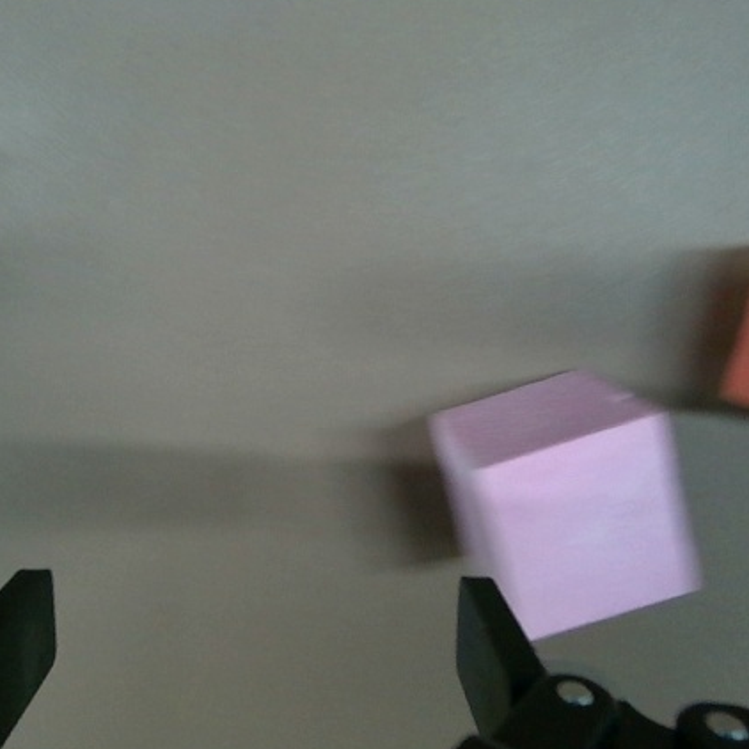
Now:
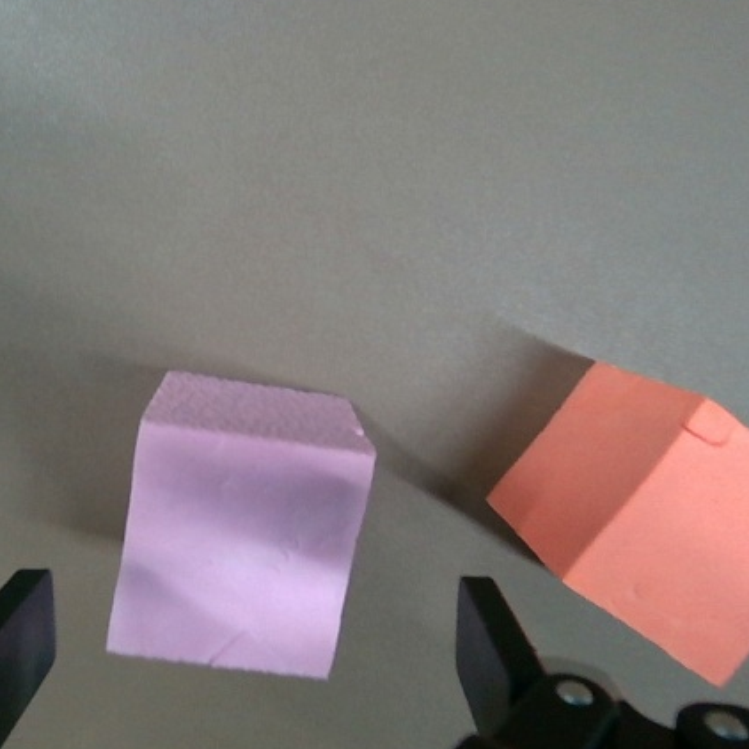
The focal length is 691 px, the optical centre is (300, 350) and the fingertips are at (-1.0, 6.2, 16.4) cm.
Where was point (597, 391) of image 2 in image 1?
out of view
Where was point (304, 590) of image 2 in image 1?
[652, 533]
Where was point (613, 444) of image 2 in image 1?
out of view
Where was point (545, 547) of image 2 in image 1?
out of view
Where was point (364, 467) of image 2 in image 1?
[648, 427]
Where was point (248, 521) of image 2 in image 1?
[586, 505]
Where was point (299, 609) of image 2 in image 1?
[655, 548]
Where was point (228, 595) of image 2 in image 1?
[597, 563]
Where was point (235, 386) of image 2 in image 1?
[491, 402]
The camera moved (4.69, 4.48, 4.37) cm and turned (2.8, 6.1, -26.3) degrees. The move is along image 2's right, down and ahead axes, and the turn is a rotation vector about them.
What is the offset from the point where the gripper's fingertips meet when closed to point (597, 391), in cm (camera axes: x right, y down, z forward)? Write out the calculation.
Same point in image 1: out of view, so can't triangulate
Depth ≈ 22.4 cm
Right of the camera = (x − centre x) × depth ÷ focal length = (597 − 300) × 22.4 ÷ 691 = 9.6 cm
Down from the camera = (y − centre y) × depth ÷ focal length = (391 − 350) × 22.4 ÷ 691 = 1.3 cm
Offset = (right, down, depth) − fingertips = (9.6, 1.3, 22.4) − (-1.0, 6.2, 16.4) = (10.6, -4.9, 6.0) cm
Would the fingertips close on that exact spot? no
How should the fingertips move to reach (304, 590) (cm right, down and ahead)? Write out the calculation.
Same point in image 1: (652, 533)
Lens distortion: small
With the camera's turn undone = (652, 533) rotated by (-2.8, -6.1, 26.3) degrees = (452, 679)
Parallax in x = 452 − 304 = 148 px
Pixels from centre = 452 − 300 = 152 px
Depth = (focal length × move right − pixels from centre × move ahead) ÷ parallax = (691 × 4.69 − 152 × 4.37) ÷ 148 = (3240.79 − 664.24) ÷ 148 = 2576.55 ÷ 148 = 17.4 cm
Right of the camera = (x − centre x) × depth ÷ focal length = (304 − 300) × 17.4 ÷ 691 = 0.1 cm
Down from the camera = (y − centre y) × depth ÷ focal length = (590 − 350) × 17.4 ÷ 691 = 6.0 cm
Offset = (right, down, depth) − fingertips = (0.1, 6.0, 17.4) − (-1.0, 6.2, 16.4) = (1.1, -0.2, 1.0) cm
Would the fingertips close on that exact spot? maybe
